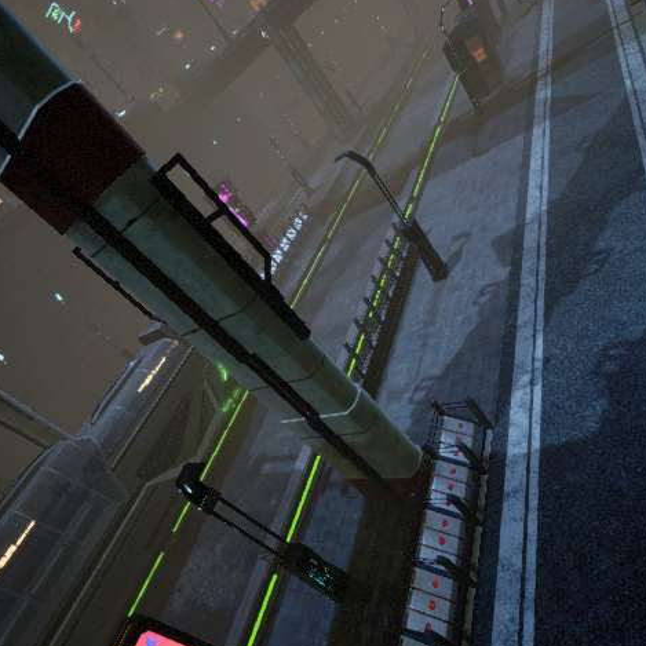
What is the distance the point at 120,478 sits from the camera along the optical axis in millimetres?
15175

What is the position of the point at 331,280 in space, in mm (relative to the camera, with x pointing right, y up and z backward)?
(474, 2385, -25462)

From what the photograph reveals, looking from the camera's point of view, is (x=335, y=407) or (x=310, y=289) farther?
(x=310, y=289)

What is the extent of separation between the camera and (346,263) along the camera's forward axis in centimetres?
2573

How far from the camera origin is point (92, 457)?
17.0 meters

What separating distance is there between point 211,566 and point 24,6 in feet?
212

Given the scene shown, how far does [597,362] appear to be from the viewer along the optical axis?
10079 mm

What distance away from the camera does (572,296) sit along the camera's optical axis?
11.9 meters

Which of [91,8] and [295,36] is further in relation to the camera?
[91,8]

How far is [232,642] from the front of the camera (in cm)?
1128

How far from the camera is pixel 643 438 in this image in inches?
328

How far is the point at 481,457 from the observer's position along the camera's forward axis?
10.0 metres

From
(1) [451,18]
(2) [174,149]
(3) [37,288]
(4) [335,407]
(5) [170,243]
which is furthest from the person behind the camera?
(1) [451,18]

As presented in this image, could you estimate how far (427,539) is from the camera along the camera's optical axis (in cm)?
883

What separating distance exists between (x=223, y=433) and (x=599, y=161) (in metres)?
18.4

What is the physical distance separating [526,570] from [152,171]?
9.29 m

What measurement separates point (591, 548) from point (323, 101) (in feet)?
132

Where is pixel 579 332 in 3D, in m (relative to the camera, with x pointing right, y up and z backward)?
(6.38, -0.27, -10.98)

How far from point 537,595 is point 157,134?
45407mm

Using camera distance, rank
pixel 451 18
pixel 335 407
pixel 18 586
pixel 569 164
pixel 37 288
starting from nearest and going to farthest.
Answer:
pixel 335 407
pixel 18 586
pixel 569 164
pixel 37 288
pixel 451 18

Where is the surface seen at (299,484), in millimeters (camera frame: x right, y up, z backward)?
(-757, -5235, -13981)

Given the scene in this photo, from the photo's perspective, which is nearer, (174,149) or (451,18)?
(174,149)

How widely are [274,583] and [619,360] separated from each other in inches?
426
